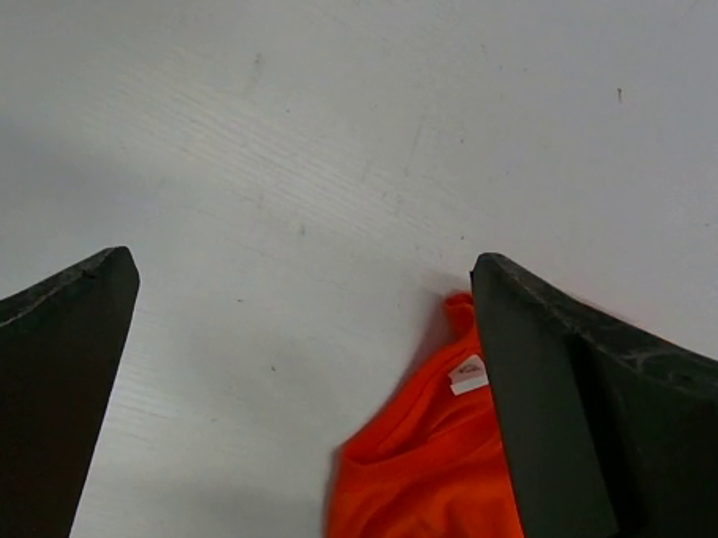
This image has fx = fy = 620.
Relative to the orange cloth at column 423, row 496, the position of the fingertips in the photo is higher.
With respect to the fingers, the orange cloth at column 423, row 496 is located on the right.
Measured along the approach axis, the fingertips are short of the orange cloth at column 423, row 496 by 1.9 cm.
